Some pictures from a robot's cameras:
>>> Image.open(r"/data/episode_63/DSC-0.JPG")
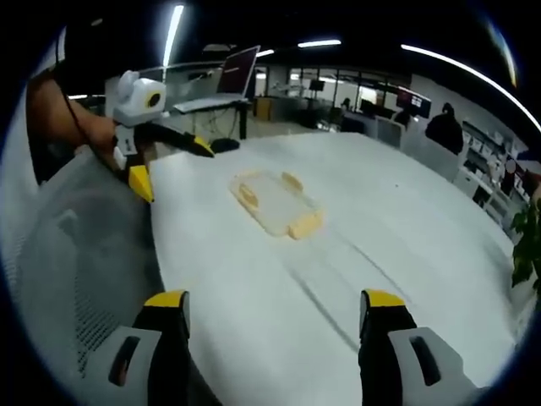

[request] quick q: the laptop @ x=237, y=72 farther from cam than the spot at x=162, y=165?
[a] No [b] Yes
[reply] b
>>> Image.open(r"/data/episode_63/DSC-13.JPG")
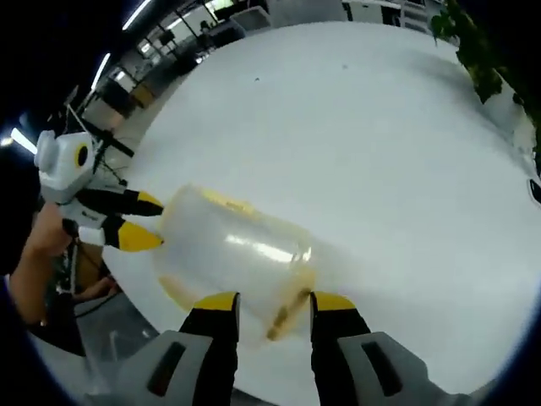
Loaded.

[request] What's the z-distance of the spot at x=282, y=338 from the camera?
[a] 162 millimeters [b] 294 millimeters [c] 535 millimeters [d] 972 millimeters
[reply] a
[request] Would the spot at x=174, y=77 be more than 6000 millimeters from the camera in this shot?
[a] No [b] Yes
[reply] a
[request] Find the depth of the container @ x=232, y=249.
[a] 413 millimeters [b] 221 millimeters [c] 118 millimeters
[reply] b
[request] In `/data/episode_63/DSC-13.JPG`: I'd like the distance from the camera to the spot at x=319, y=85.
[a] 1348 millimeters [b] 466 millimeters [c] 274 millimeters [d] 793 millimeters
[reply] c
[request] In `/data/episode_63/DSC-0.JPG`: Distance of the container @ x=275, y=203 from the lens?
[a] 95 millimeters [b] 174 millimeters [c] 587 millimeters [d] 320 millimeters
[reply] d
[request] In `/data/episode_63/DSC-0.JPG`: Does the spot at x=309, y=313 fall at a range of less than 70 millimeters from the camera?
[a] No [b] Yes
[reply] a
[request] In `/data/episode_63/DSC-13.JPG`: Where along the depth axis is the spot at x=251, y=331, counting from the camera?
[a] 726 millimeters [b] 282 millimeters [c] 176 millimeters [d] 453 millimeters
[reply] c
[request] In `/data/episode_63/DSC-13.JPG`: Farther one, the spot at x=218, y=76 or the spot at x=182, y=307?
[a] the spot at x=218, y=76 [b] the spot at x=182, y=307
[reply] a
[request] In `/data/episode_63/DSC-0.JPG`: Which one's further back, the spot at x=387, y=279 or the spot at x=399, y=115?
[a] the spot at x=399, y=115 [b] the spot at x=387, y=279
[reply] a
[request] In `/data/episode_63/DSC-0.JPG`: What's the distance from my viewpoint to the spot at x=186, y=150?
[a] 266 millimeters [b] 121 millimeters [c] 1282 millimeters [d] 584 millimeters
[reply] a
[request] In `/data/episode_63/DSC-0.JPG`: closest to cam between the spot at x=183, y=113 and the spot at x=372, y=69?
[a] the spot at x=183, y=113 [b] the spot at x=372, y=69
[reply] a
